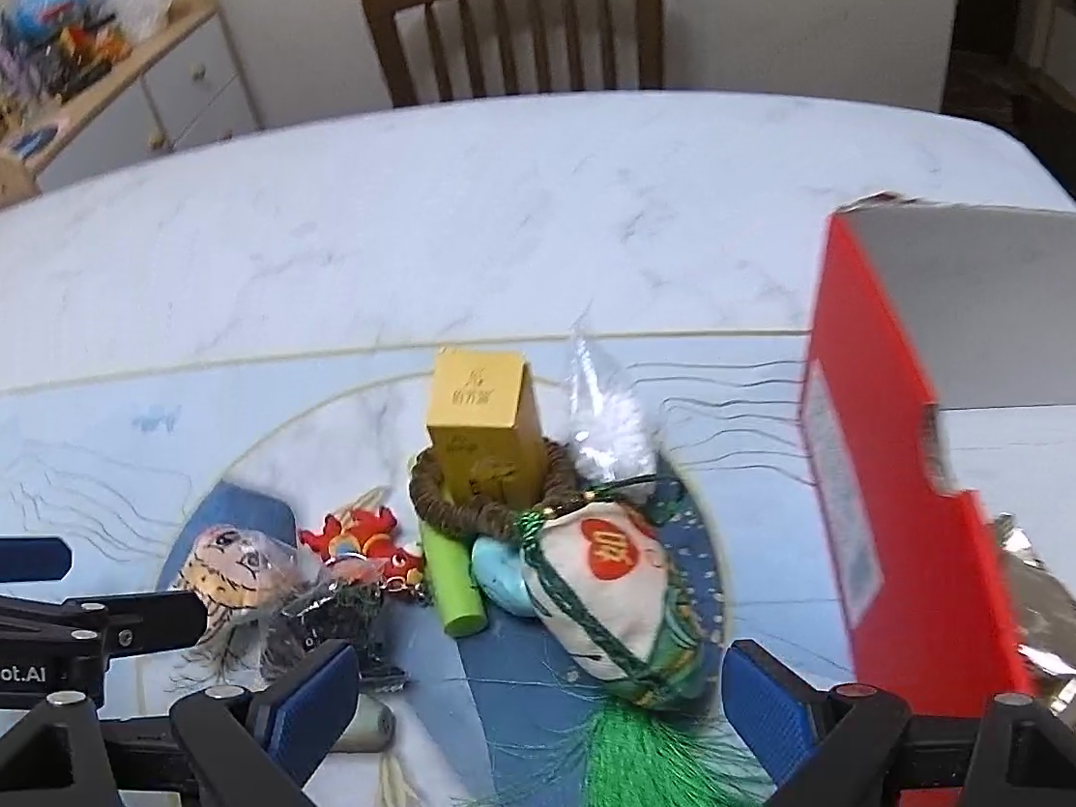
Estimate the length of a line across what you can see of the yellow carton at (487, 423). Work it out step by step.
Actual span ≈ 5.3 cm
Edges: (482, 497), (493, 352)
Span in the image = √((493 − 482)² + (497 − 352)²) = 145 px
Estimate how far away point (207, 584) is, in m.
0.258
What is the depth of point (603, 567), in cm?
21.2
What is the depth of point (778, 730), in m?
0.104
